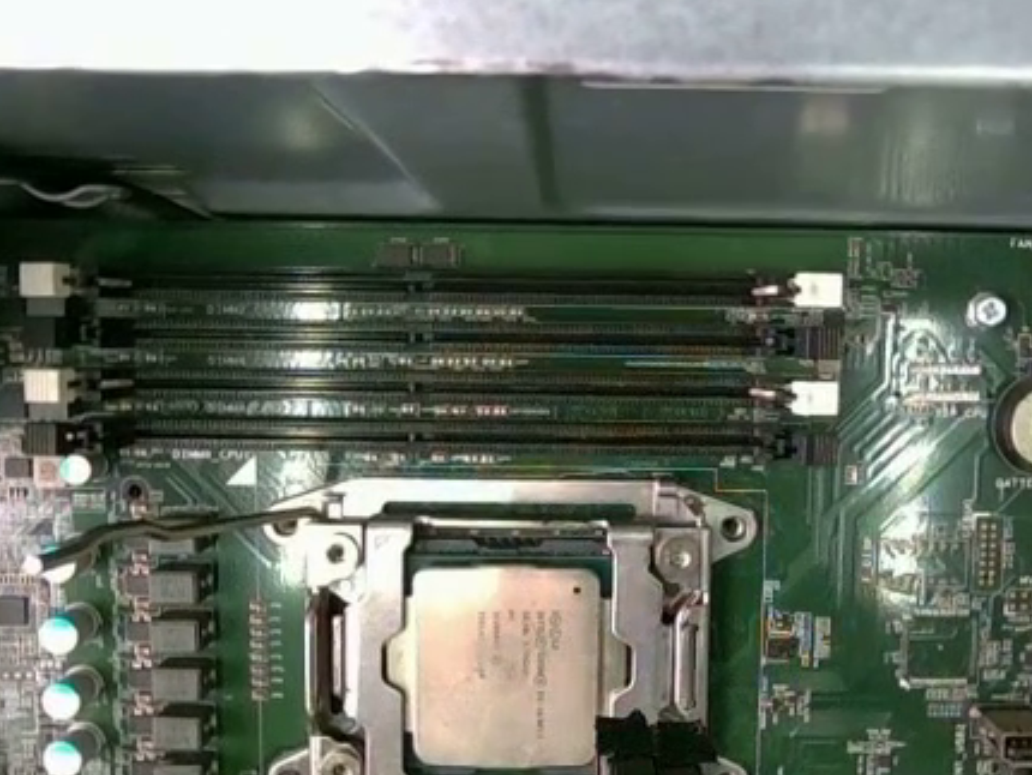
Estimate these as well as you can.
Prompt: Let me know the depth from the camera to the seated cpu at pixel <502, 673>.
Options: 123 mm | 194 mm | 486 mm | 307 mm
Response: 194 mm

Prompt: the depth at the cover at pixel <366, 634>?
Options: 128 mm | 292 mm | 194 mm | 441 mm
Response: 194 mm

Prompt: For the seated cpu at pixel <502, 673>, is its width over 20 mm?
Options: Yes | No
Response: Yes

